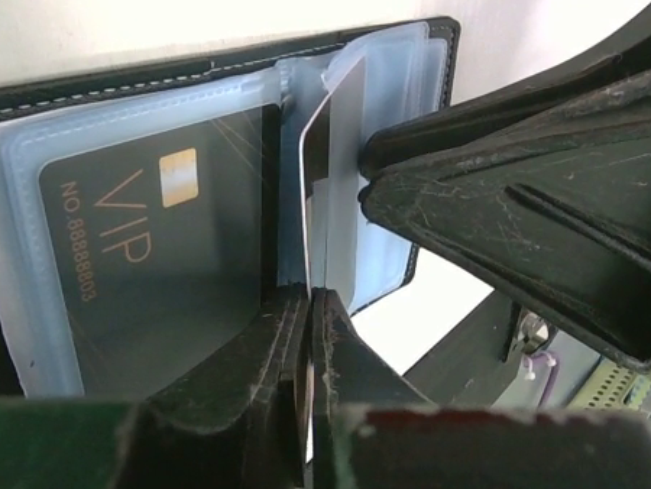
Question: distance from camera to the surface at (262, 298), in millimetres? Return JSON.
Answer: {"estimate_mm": 153}

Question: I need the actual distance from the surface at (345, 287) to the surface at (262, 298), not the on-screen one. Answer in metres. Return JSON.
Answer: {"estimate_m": 0.043}

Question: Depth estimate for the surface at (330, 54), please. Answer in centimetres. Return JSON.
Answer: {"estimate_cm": 14.0}

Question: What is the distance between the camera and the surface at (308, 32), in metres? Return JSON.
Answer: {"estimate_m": 0.136}

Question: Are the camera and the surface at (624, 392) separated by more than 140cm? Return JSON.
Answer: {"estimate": false}

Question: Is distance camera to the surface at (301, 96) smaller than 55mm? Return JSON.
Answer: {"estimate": false}

